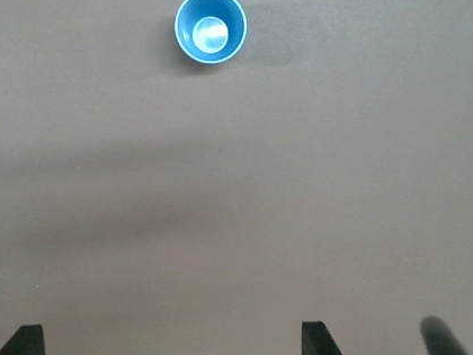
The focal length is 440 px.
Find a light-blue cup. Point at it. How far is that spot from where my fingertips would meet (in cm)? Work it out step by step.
Where the fingertips would meet: at (174, 327), depth ≈ 16.4 cm
Light-blue cup: at (212, 25), depth ≈ 57.2 cm
Ahead = object depth - fingertip depth = 57.2 - 16.4 = 40.8 cm
Right of the fingertips ≈ 2.3 cm
Down from the fingertips ≈ -24.8 cm
Total distance = √(ahead² + right² + down²) = √(40.8² + 2.3² + (-24.8)²) = 47.8 cm
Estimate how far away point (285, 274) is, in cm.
65.0
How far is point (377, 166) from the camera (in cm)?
61.1
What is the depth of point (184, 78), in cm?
59.4
